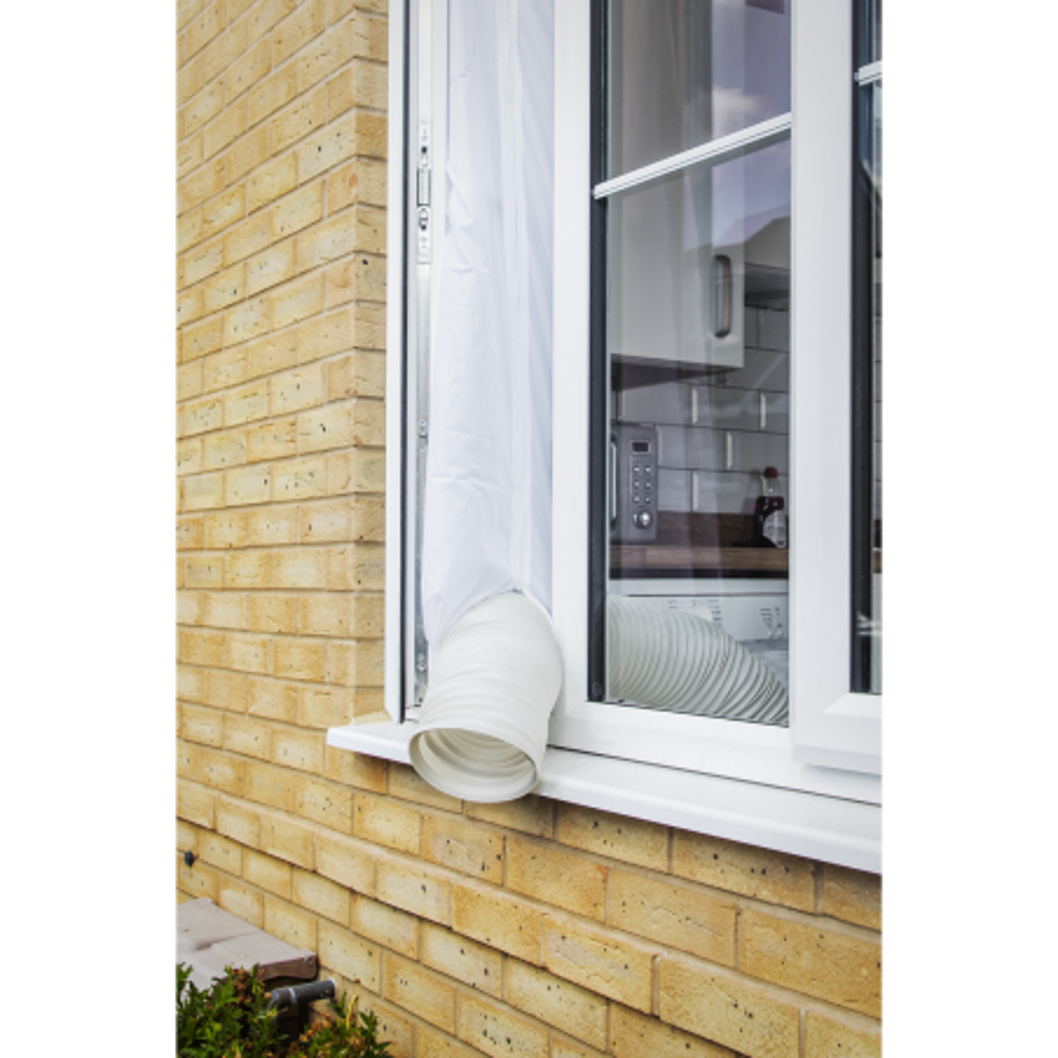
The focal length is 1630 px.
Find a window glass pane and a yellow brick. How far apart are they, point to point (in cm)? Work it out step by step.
Window glass pane: pixel (869, 396), depth ≈ 192.2 cm
Yellow brick: pixel (745, 869), depth ≈ 201.8 cm
Gap across the image ≈ 59.4 cm
Depth gap = 201.8 − 192.2 = 9.6 cm
Distance = √(gap across the image² + depth gap²) = √(59.4² + 9.6²) = 60.2 cm
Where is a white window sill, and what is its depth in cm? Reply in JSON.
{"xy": [684, 801], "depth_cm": 205.5}
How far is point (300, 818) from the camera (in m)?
2.934
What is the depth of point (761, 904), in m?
2.001
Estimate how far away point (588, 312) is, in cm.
237.6
